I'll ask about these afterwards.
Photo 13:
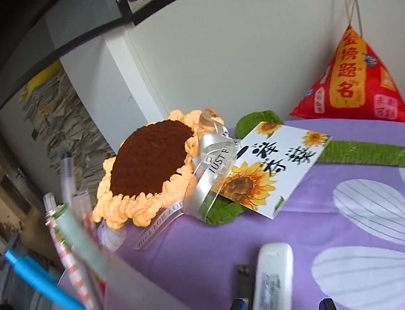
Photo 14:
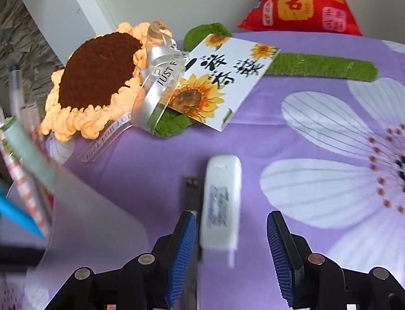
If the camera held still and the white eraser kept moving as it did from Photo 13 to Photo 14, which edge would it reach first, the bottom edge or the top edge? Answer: the top edge
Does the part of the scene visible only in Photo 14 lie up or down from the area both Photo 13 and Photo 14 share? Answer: down
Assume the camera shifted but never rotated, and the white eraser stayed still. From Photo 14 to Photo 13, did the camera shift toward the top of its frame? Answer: yes
